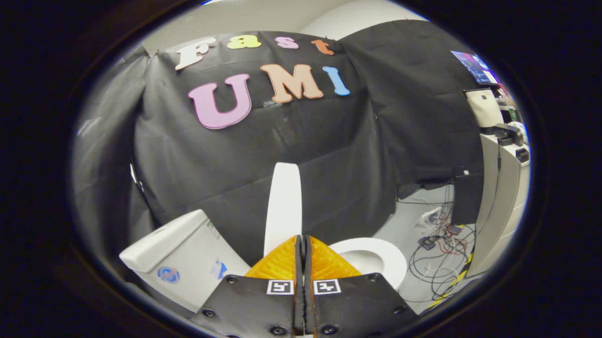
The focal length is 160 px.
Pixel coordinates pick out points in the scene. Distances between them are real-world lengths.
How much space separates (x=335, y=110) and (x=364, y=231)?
923 mm

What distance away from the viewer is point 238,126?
0.65 m

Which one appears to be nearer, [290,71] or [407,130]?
[290,71]

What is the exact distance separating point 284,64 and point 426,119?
1129mm

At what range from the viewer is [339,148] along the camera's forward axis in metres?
0.90

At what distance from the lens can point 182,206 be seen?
0.49 m

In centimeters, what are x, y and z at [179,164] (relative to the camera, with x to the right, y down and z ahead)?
(-51.1, -2.8, 51.7)

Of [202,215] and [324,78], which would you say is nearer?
[202,215]

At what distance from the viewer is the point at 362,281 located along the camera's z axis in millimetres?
57

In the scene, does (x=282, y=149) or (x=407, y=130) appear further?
(x=407, y=130)

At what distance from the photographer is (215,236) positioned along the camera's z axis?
374 mm

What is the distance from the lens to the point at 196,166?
55.6 centimetres

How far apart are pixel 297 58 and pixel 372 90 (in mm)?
712

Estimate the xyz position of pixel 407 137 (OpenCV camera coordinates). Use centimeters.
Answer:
(86.7, -30.5, 104.9)

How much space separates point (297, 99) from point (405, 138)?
3.040ft

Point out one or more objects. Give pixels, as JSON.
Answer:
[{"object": "white tank", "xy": [181, 256]}, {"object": "white toilet lid", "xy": [283, 203]}, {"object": "tall pale cabinet", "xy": [502, 198]}]

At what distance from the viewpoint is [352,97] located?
958mm

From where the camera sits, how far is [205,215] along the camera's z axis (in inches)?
15.39
